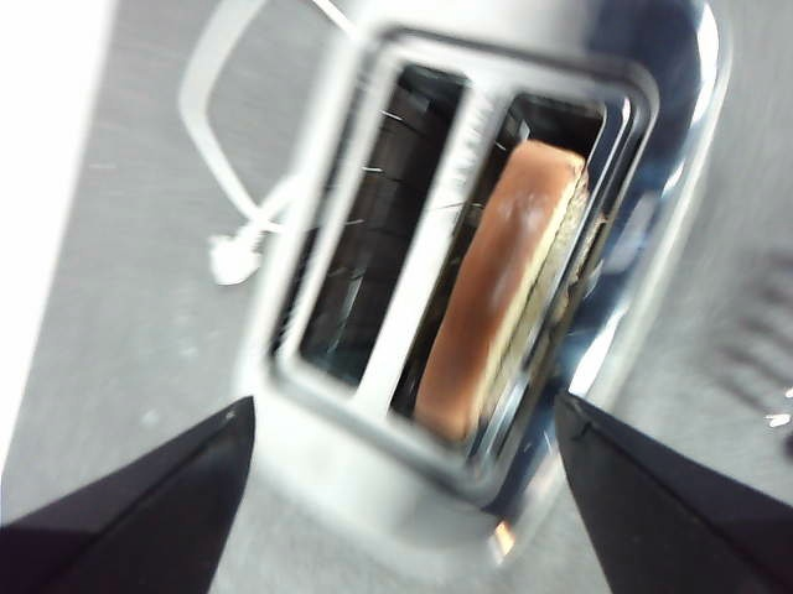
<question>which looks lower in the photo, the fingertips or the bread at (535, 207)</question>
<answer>the fingertips</answer>
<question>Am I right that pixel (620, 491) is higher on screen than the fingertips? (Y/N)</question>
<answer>N</answer>
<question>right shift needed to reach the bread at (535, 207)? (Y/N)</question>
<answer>Y</answer>
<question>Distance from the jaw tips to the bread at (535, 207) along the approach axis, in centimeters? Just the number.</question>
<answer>6.5</answer>
